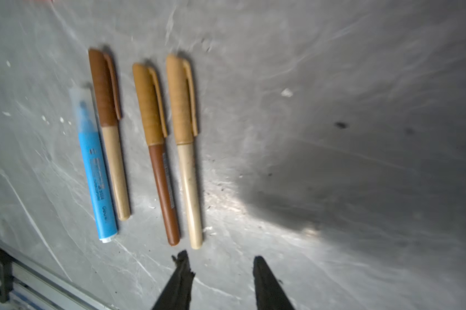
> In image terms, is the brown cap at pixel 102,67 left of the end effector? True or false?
True.
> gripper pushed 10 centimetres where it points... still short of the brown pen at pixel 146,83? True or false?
False.
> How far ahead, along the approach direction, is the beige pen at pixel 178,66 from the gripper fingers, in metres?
Around 0.082 metres to go.
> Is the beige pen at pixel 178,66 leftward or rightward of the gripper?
left
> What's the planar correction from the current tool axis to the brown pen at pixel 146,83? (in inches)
The alignment correction needed for the brown pen at pixel 146,83 in gripper coordinates is 2.1 inches to the left and 2.9 inches up.
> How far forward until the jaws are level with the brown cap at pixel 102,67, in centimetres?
10.3 centimetres more.
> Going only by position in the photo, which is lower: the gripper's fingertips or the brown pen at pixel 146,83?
In the photo, the gripper's fingertips appear lower than the brown pen at pixel 146,83.
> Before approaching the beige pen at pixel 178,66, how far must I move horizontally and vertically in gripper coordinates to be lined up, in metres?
Move the gripper 0.028 metres to the left and 0.086 metres up.
